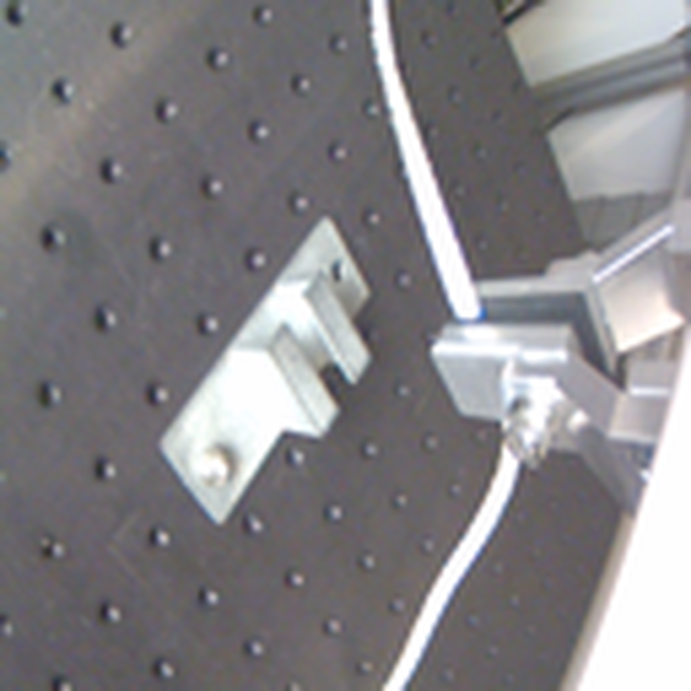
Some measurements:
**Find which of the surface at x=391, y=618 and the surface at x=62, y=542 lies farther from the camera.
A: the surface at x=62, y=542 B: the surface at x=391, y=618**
B

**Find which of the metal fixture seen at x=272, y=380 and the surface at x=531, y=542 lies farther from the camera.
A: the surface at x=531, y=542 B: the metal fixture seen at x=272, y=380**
A

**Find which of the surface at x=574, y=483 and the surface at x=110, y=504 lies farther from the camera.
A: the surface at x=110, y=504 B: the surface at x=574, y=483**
B

